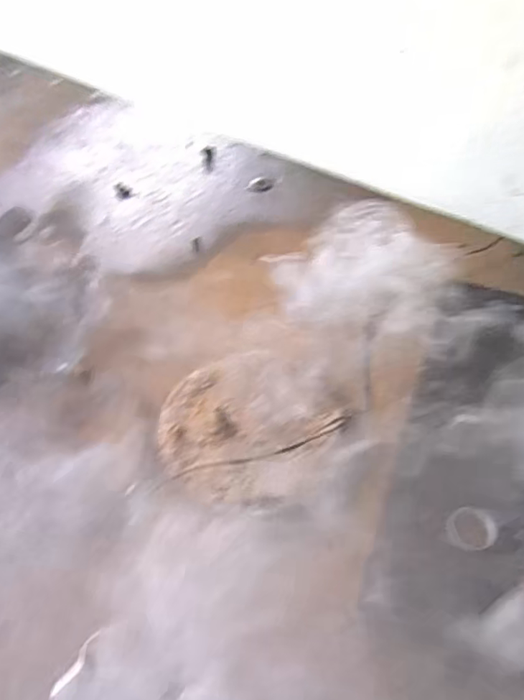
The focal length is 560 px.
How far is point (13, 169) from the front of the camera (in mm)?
1483

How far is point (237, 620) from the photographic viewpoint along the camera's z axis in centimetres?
74.9

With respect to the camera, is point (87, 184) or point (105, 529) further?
point (87, 184)

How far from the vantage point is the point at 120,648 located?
2.441 ft

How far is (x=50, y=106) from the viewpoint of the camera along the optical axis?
1.687 meters

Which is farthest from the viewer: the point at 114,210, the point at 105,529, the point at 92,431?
the point at 114,210

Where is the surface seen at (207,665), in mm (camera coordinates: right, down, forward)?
(-71, 413, 734)

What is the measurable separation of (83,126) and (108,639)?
1379 millimetres

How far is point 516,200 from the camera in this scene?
58.9 cm

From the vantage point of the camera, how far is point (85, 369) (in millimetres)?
993

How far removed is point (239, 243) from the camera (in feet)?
4.040

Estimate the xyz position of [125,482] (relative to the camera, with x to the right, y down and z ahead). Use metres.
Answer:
(-0.204, 0.198, 0.836)

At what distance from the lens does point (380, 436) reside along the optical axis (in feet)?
2.734

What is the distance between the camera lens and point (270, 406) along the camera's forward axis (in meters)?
0.906

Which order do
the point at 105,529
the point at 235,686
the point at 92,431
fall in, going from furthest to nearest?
the point at 92,431, the point at 105,529, the point at 235,686

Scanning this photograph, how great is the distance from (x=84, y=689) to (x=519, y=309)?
2.293ft

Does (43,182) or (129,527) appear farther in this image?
(43,182)

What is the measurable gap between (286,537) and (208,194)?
0.903 metres

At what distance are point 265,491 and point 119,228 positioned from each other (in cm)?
75.3

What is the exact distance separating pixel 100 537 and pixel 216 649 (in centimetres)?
21.9

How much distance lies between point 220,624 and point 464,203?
613mm

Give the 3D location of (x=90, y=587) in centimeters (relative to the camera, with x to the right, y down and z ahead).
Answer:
(-23.7, 32.7, 77.2)

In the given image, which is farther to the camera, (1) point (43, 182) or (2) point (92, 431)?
(1) point (43, 182)
